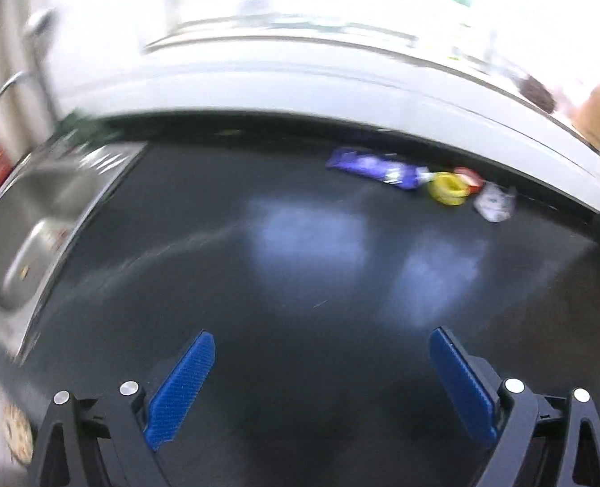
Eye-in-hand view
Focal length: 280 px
Where along the depth axis is point (304, 146), counting from the camera, in cm? Leave out the unit.
=> 41.5
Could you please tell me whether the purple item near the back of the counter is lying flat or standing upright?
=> The purple item is lying flat on the counter.
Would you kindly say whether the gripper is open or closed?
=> It is open
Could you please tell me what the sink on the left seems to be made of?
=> Shiny metal, likely stainless steel
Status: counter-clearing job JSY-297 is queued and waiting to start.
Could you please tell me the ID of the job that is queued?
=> The queued job's ID is JSY-297.
